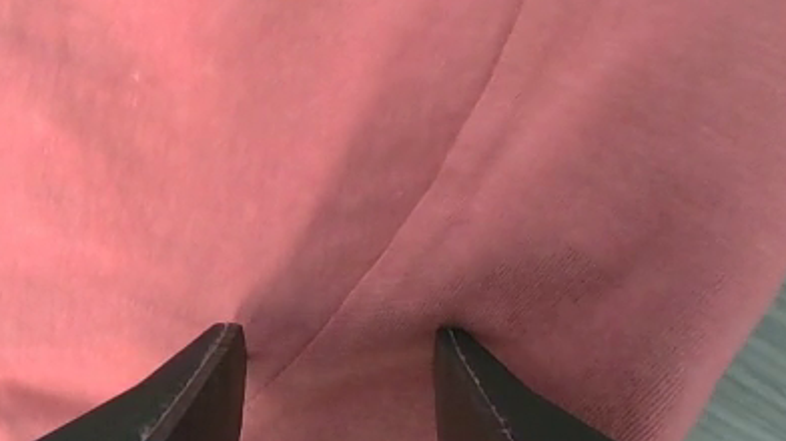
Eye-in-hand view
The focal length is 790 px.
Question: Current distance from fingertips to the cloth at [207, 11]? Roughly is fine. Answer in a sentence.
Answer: The cloth at [207, 11] lies roughly 7 cm from the fingertips.

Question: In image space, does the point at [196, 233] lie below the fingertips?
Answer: No.

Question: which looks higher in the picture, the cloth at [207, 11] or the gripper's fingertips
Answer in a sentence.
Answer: The cloth at [207, 11] is higher in the picture.

